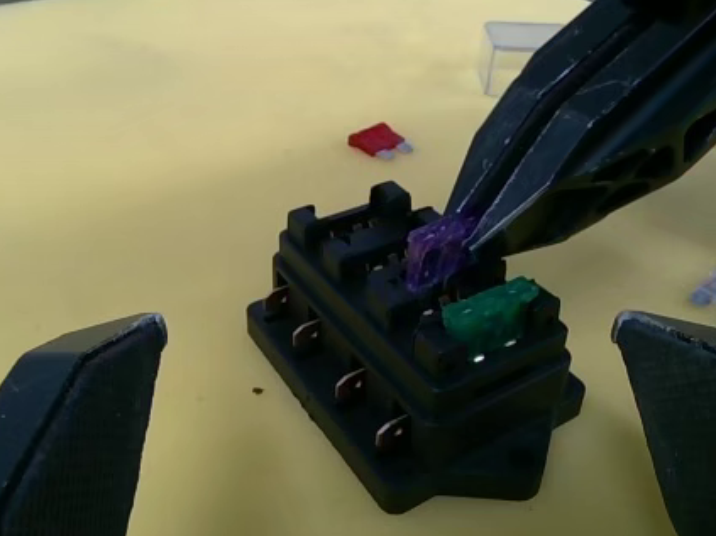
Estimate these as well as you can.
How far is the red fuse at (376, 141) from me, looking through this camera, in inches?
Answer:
About 9.7 inches
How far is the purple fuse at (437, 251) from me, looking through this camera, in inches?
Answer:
About 4.9 inches
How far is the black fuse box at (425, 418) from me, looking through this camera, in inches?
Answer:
About 4.7 inches
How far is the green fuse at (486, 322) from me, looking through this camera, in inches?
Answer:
About 4.7 inches
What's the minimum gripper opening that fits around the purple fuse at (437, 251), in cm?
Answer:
About 1.2 centimeters
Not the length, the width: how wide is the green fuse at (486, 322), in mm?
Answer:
About 11 millimeters
